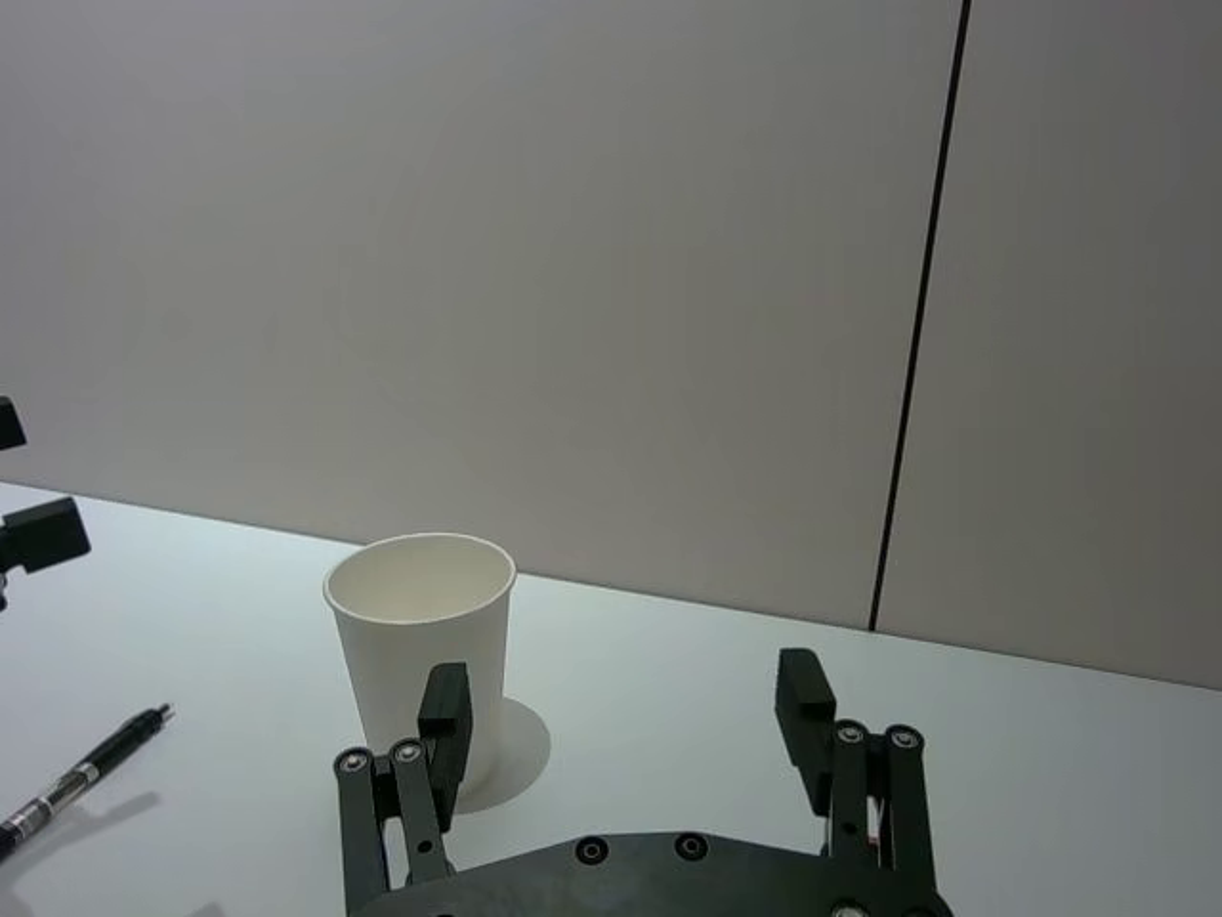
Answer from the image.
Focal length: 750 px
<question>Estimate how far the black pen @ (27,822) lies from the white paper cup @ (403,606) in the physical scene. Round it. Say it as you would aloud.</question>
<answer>Nineteen centimetres</answer>
